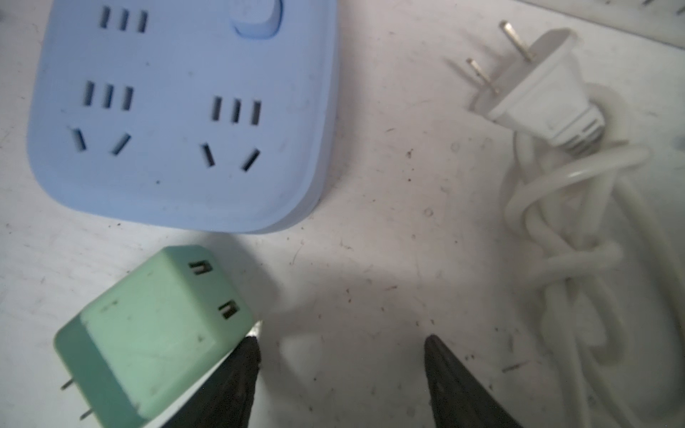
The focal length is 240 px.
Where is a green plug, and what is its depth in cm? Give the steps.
Position in the image: (160, 327)
Edge pixels: (115, 284), (191, 385)
Span in pixels = √((191 - 115)² + (385 - 284)²) = 126 px
Physical span ≈ 4.0 cm
Distance = focal length · physical span / span in pixels = 240 · 4.0 / 126 = 7.6 cm
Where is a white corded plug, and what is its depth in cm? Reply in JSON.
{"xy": [538, 100], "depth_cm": 8.3}
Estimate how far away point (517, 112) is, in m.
0.086
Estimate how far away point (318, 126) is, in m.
0.076
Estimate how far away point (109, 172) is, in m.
0.075
